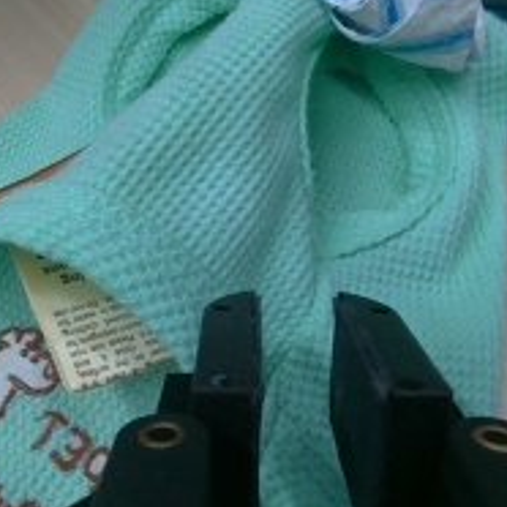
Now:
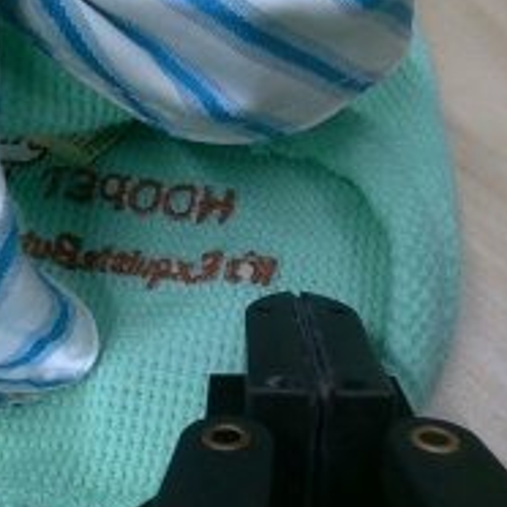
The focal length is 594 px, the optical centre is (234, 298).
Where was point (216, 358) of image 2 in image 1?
hidden
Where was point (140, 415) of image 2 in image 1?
hidden
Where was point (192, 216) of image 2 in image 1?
hidden
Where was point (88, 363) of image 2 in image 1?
hidden
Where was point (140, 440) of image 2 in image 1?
out of view
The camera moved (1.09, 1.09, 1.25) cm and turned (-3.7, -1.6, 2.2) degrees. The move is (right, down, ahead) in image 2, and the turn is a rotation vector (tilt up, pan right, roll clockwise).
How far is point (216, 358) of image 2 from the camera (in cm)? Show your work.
Match in image 1: hidden, so can't triangulate
Estimated depth ≈ 9.8 cm
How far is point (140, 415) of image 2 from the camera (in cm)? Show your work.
Match in image 1: hidden, so can't triangulate
Estimated depth ≈ 9.4 cm
